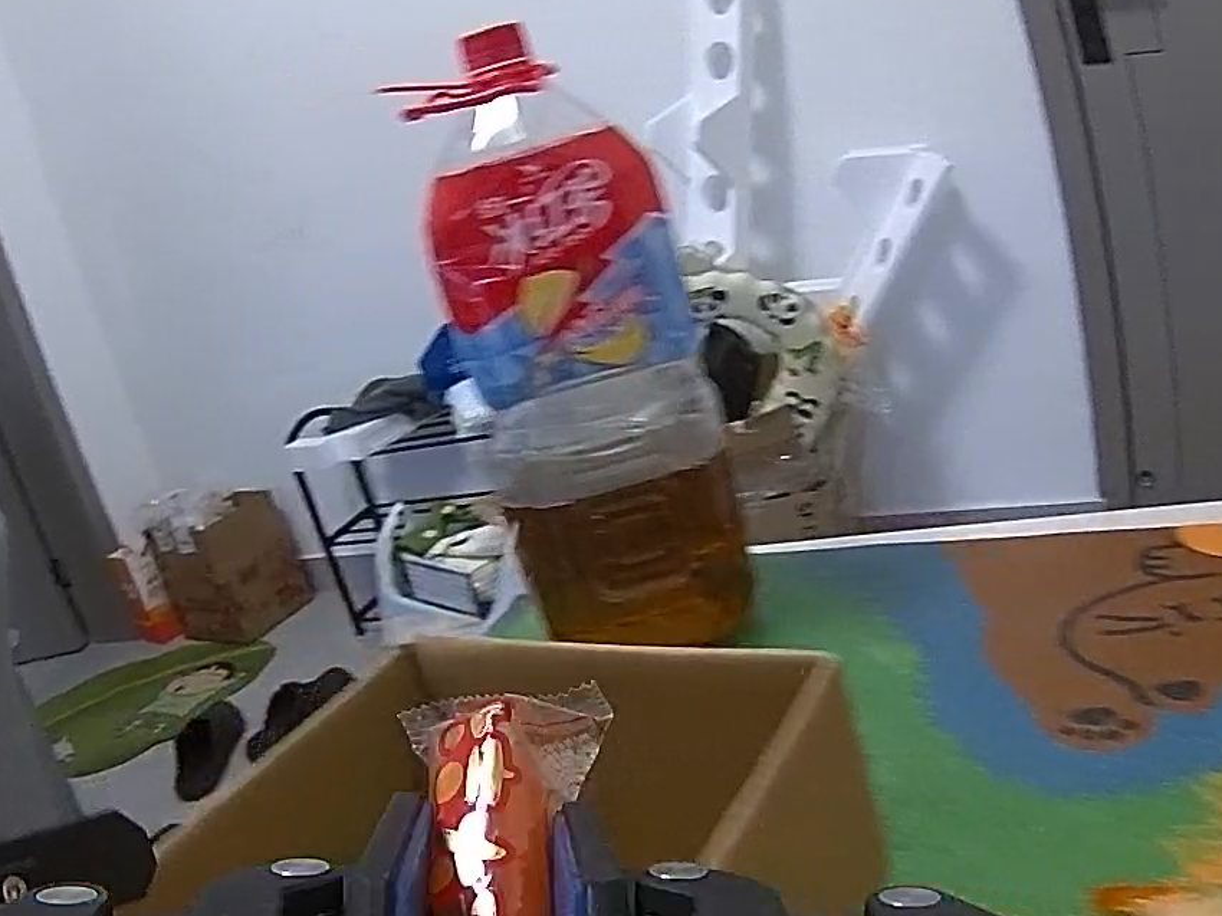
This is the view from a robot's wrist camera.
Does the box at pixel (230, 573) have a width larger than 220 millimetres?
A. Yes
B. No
A
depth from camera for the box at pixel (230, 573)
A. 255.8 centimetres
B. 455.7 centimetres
A
